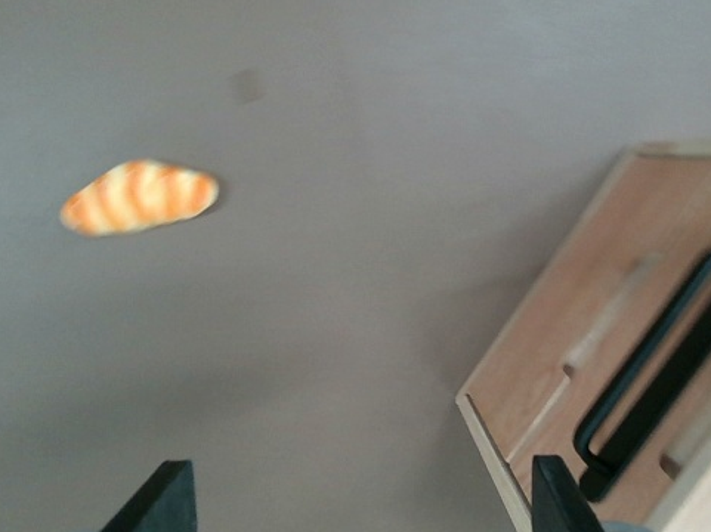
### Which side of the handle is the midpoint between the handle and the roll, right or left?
Left

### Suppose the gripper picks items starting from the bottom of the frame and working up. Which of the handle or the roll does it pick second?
The roll

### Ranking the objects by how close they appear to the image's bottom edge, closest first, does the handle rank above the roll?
Yes

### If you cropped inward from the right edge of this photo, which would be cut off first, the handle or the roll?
The handle

